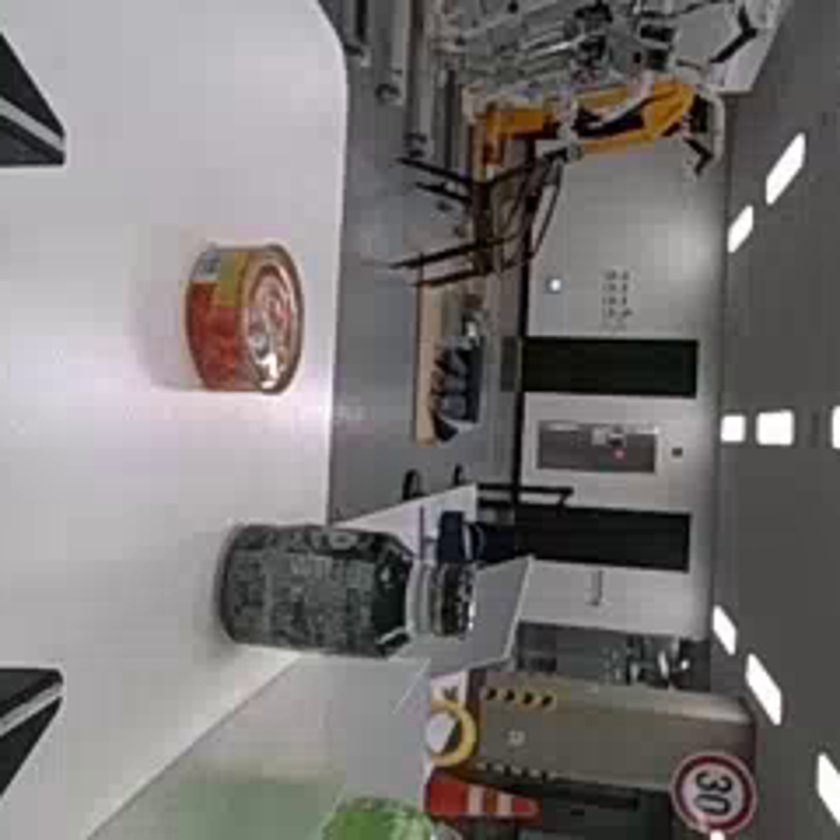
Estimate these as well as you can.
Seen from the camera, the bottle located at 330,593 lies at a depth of 0.387 metres.
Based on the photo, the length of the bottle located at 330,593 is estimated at 0.133 metres.
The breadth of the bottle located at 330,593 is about 0.061 metres.
